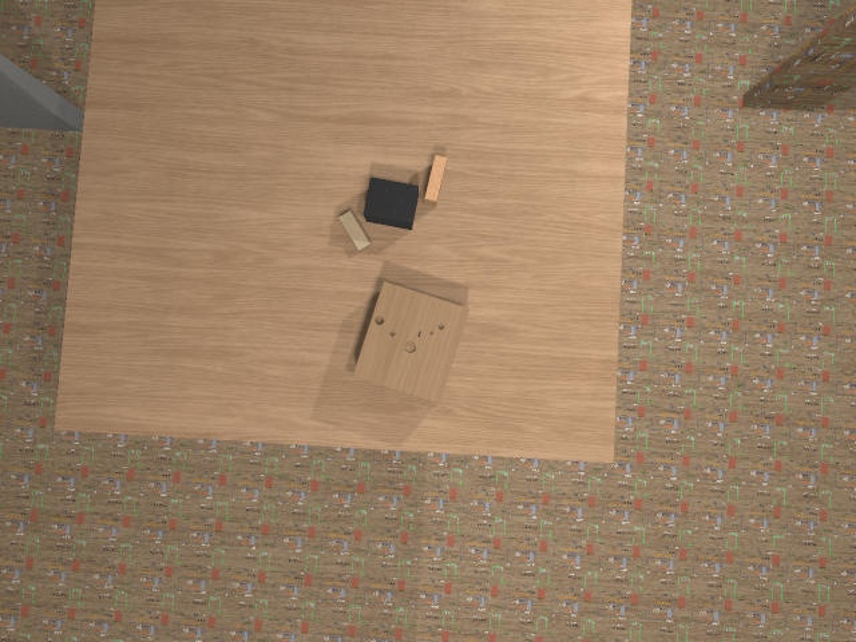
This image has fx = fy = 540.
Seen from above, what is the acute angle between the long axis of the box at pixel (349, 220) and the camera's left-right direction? 59°
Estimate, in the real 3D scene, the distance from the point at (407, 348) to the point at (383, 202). 0.293 meters
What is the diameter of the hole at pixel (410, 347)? 0.023 meters
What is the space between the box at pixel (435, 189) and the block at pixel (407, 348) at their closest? 0.186 meters
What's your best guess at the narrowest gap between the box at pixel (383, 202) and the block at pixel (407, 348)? 0.123 meters
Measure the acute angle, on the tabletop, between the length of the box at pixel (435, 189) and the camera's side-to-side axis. 77°
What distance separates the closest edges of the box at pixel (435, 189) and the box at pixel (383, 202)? 0.016 meters
